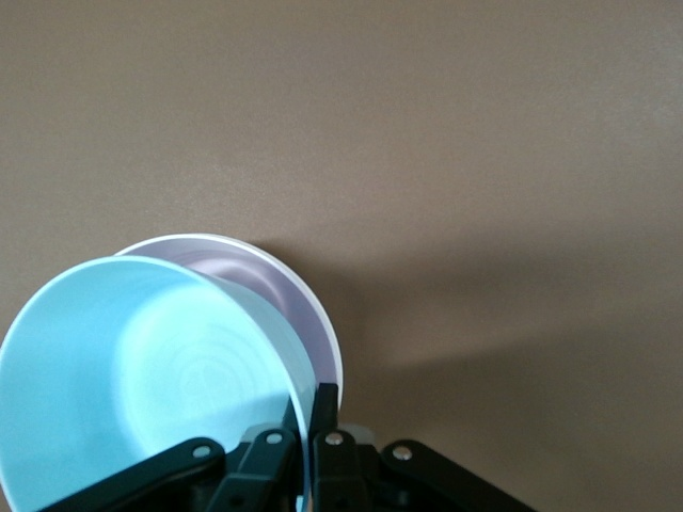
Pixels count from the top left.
nearer item, the point at (54, 287) vs the point at (549, 399) - The point at (54, 287).
foreground pick, the point at (387, 436) vs the point at (176, 466) - The point at (176, 466).
the point at (645, 144) depth estimate - 20.5 centimeters.
Euclidean the point at (393, 260)–the point at (645, 144) - 13.9 centimeters.
range to the point at (562, 136) - 20.7 centimeters.
measured distance the point at (549, 399) to the point at (176, 466) - 18.5 centimeters.
